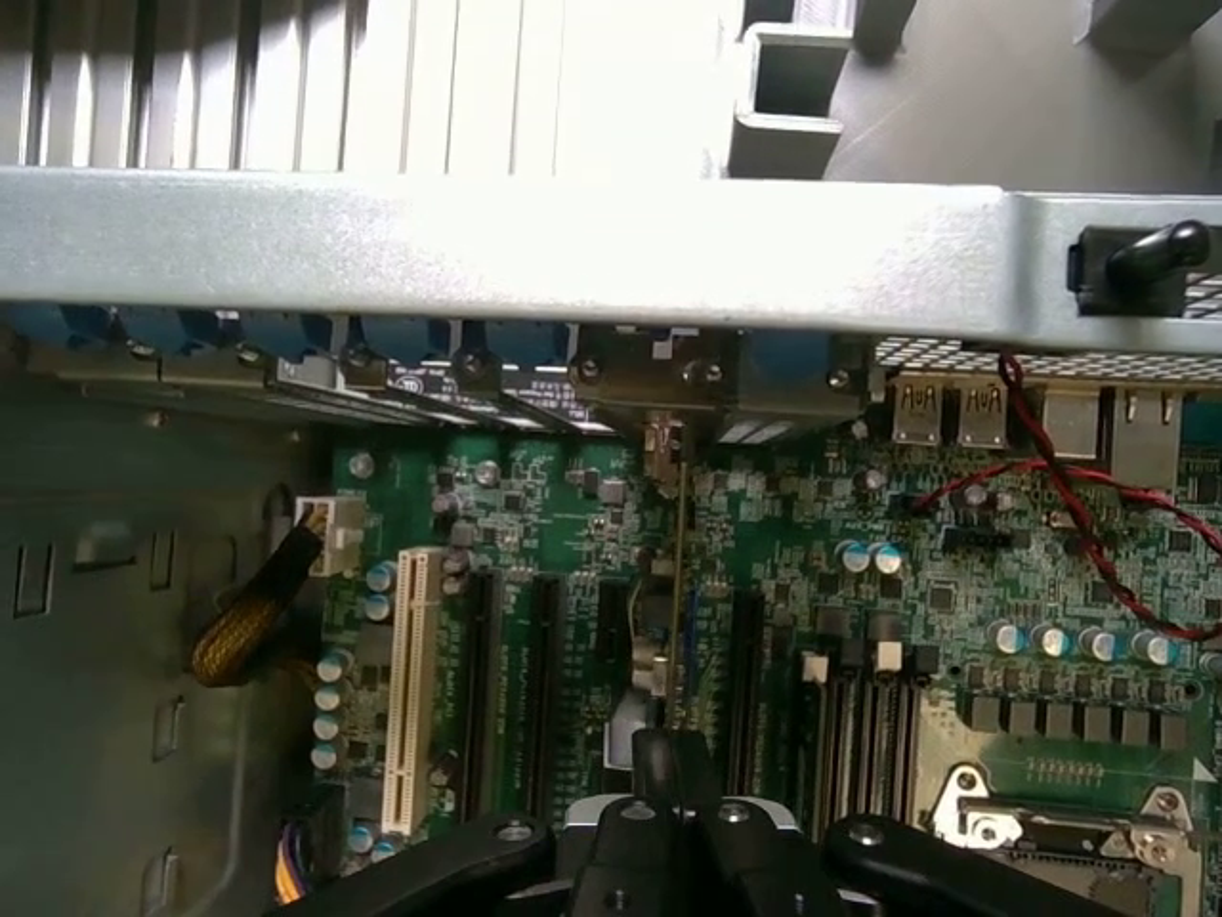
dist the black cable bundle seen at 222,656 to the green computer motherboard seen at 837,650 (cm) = 16
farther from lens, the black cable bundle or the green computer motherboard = green computer motherboard
